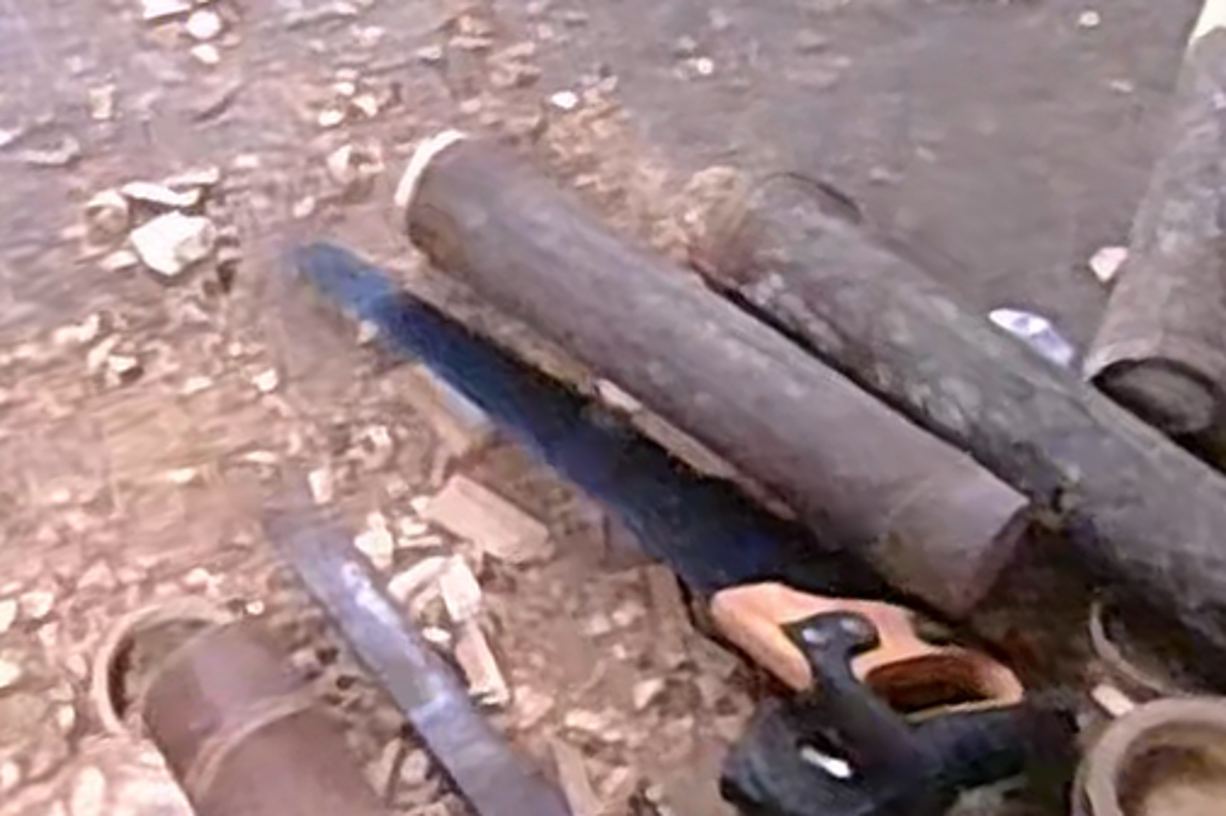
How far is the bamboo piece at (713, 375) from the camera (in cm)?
91.6
